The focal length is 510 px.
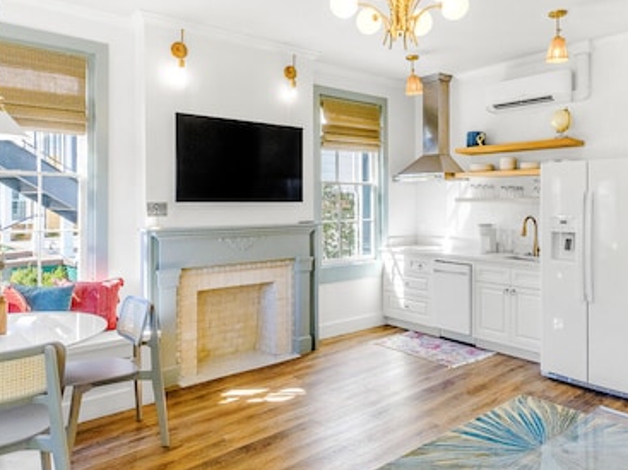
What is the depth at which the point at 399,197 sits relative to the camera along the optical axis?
234 inches

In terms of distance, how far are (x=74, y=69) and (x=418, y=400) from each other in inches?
137

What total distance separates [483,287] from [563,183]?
1330 mm

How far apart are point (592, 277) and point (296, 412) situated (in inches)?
93.0

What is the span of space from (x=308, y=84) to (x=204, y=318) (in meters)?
2.35

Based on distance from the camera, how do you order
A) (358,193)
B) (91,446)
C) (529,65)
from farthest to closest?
(358,193) → (529,65) → (91,446)

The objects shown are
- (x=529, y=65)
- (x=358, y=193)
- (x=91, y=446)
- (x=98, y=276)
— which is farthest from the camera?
(x=358, y=193)

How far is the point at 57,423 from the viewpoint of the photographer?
7.67 feet

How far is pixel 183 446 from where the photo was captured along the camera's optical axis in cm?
318

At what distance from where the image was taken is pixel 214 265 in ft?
14.2

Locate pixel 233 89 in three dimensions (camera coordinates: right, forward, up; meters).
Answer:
(-0.68, 4.35, 1.25)

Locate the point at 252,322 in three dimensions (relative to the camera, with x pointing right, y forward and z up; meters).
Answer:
(-0.56, 4.95, -0.80)

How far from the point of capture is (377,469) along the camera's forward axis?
285 cm

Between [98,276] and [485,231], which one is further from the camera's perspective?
[485,231]

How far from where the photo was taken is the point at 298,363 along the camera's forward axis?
4637 mm

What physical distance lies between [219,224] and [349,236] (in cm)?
178

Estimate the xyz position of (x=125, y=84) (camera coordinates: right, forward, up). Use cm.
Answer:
(-145, 402, 118)

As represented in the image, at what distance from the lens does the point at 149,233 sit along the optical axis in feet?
13.1

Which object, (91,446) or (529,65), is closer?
(91,446)

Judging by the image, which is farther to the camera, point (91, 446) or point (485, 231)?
point (485, 231)

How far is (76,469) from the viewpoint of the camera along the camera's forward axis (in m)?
2.97

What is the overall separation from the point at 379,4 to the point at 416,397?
2.90m

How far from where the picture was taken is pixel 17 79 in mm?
3621
